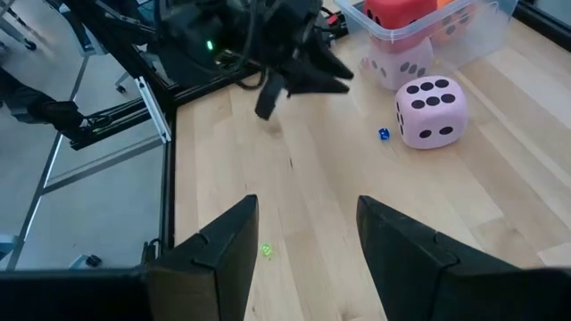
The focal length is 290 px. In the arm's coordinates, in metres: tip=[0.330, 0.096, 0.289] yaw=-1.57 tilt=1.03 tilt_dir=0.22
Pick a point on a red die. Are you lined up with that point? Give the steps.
Red die: pixel (393, 13)
Where the gripper would land, going straight down: (378, 318)
Error right in the image ≈ 0.098 m
Error up in the image ≈ 0.353 m
Image right, in the arm's axes = (cos(yaw), sin(yaw)) = (cos(-1.57), sin(-1.57)) = (0.001, -1.000)
Image up, in the arm's axes = (-sin(yaw), cos(yaw)) = (1.000, 0.001)
Move = error right × image right + error up × image up = 0.098 × (0.001, -1.000) + 0.353 × (1.000, 0.001) = (0.353, -0.098) m
Target = tip + move = (0.330, 0.096) + (0.353, -0.098) = (0.683, -0.002) m
Length of the move = √(0.353² + (-0.098)²) = 0.366 m
Lined up (within 0.02 m)? 0.366 ≥ 0.02, so no
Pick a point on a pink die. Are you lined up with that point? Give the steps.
Pink die: pixel (431, 98)
Where the gripper would land, going straight down: (378, 318)
Error right in the image ≈ 0.122 m
Error up in the image ≈ 0.251 m
Image right, in the arm's axes = (cos(yaw), sin(yaw)) = (cos(-1.57), sin(-1.57)) = (0.001, -1.000)
Image up, in the arm's axes = (-sin(yaw), cos(yaw)) = (1.000, 0.001)
Move = error right × image right + error up × image up = 0.122 × (0.001, -1.000) + 0.251 × (1.000, 0.001) = (0.251, -0.122) m
Target = tip + move = (0.330, 0.096) + (0.251, -0.122) = (0.581, -0.026) m
Length of the move = √(0.251² + (-0.122)²) = 0.279 m
Lined up (within 0.02 m)? 0.279 ≥ 0.02, so no
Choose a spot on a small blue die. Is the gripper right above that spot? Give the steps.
Small blue die: pixel (384, 132)
Where the gripper would land, going straight down: (378, 318)
Error right in the image ≈ 0.058 m
Error up in the image ≈ 0.266 m
Image right, in the arm's axes = (cos(yaw), sin(yaw)) = (cos(-1.57), sin(-1.57)) = (0.001, -1.000)
Image up, in the arm's axes = (-sin(yaw), cos(yaw)) = (1.000, 0.001)
Move = error right × image right + error up × image up = 0.058 × (0.001, -1.000) + 0.266 × (1.000, 0.001) = (0.266, -0.058) m
Target = tip + move = (0.330, 0.096) + (0.266, -0.058) = (0.596, 0.038) m
Length of the move = √(0.266² + (-0.058)²) = 0.272 m
Lined up (within 0.02 m)? 0.272 ≥ 0.02, so no
